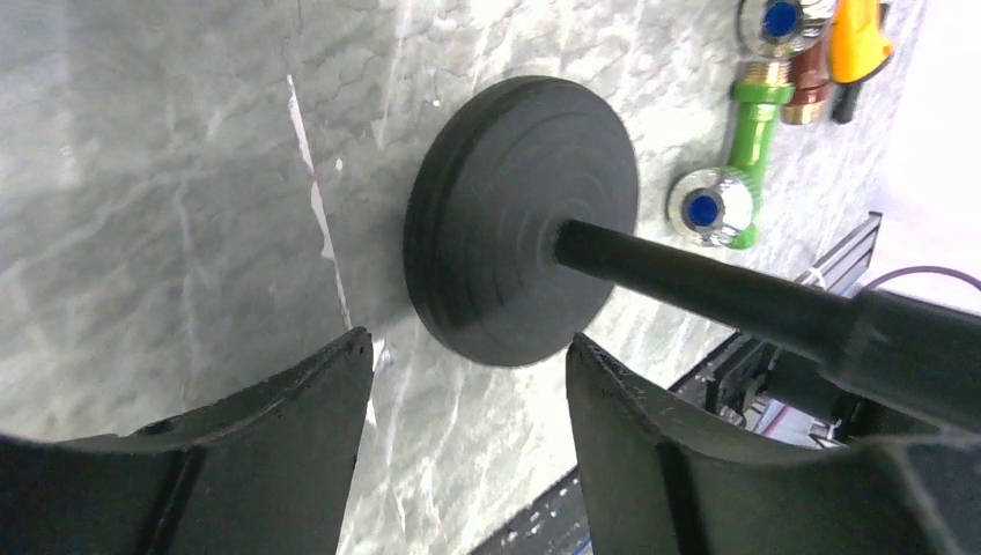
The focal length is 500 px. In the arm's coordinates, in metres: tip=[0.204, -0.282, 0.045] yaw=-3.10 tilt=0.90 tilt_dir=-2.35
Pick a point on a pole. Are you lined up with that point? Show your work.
Pole: at (694, 283)
Spot straight below the gripper: (421, 315)
Offset right in the image ≈ 0.047 m
Offset up in the image ≈ 0.018 m
Image right, in the arm's axes = (cos(yaw), sin(yaw)) = (cos(-3.10), sin(-3.10)) = (-0.999, -0.042)
Image up, in the arm's axes = (-sin(yaw), cos(yaw)) = (0.042, -0.999)
Move = offset right × image right + offset up × image up = 0.047 × (-0.999, -0.042) + 0.018 × (0.042, -0.999) = (-0.046, -0.020) m
New position = tip + move = (0.204, -0.282) + (-0.046, -0.020) = (0.158, -0.302) m
Length of the move = √((-0.046)² + (-0.020)²) = 0.050 m
Lined up (within 0.02 m)? 0.050 ≥ 0.02, so no
